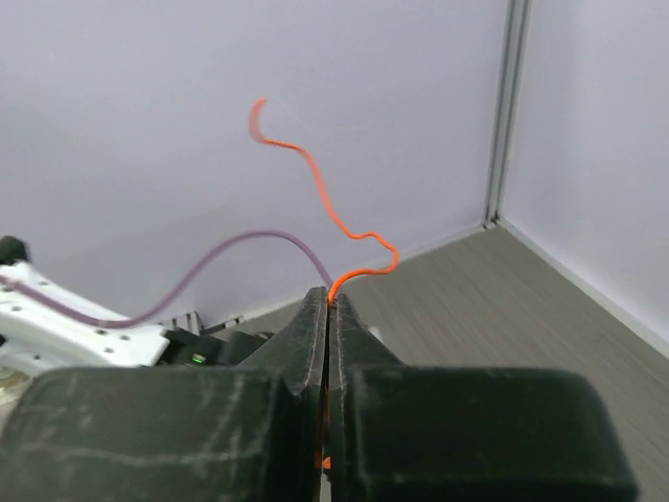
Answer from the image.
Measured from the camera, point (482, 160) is 89.5 cm away.
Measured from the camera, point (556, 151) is 75.0 cm away.
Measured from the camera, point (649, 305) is 67.6 cm away.
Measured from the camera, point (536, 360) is 70.0 cm away.
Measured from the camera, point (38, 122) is 56.5 cm away.
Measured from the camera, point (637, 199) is 63.3 cm away.
